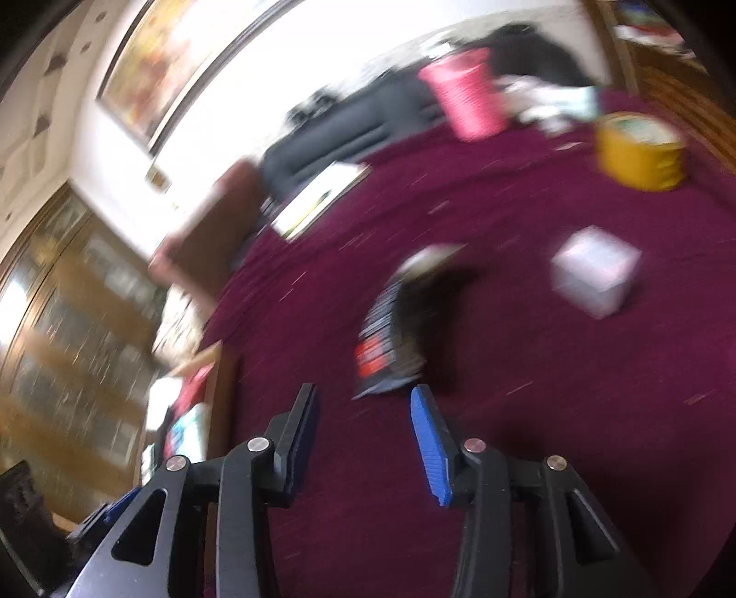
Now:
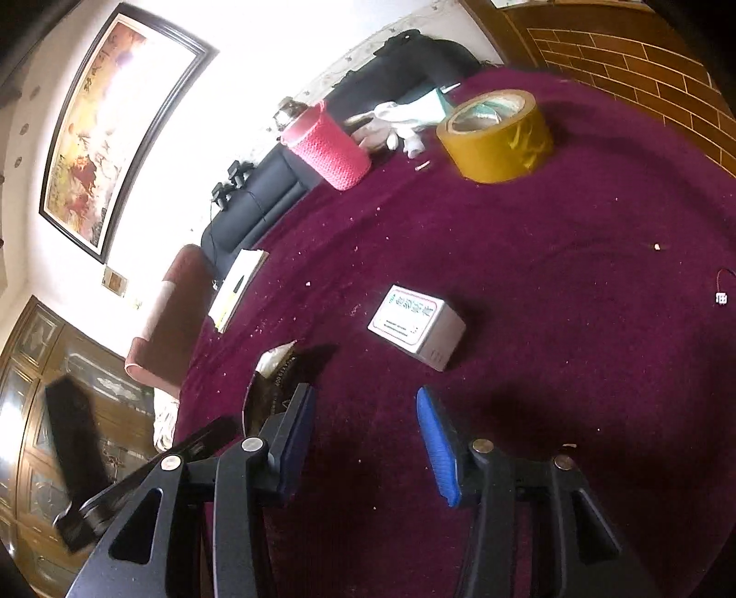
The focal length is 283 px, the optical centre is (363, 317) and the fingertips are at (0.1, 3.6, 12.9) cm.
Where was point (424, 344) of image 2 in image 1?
[614, 285]
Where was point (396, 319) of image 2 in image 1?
[591, 256]
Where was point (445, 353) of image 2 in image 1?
[614, 303]
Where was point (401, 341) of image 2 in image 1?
[591, 277]
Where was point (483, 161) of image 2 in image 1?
[634, 167]
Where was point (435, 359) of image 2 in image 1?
[608, 304]
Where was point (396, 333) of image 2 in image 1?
[588, 268]
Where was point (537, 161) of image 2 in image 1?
[670, 187]
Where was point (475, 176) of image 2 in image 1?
[619, 175]
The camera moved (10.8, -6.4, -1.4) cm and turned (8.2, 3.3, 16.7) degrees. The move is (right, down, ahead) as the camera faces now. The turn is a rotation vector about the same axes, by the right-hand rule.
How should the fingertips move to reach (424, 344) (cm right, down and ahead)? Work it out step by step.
In image 1: (614, 285)
Lens distortion: too large to triangulate
Estimated depth ≈ 15.6 cm
Right of the camera = (x - centre x) * depth / focal length = (424 - 363) * 15.6 / 283 = 3.4 cm
Down from the camera = (y - centre y) * depth / focal length = (344 - 317) * 15.6 / 283 = 1.5 cm
From the fingertips = (right, down, depth) - fingertips = (3.4, 1.5, 15.6) - (0.1, 3.6, 12.9) = (3.3, -2.1, 2.7) cm
Between the fingers? no
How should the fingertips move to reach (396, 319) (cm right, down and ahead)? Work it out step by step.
In image 1: (591, 256)
Lens distortion: too large to triangulate
Estimated depth ≈ 17.3 cm
Right of the camera = (x - centre x) * depth / focal length = (396 - 363) * 17.3 / 283 = 2.0 cm
Down from the camera = (y - centre y) * depth / focal length = (319 - 317) * 17.3 / 283 = 0.1 cm
From the fingertips = (right, down, depth) - fingertips = (2.0, 0.1, 17.3) - (0.1, 3.6, 12.9) = (1.9, -3.5, 4.4) cm
Between the fingers? no
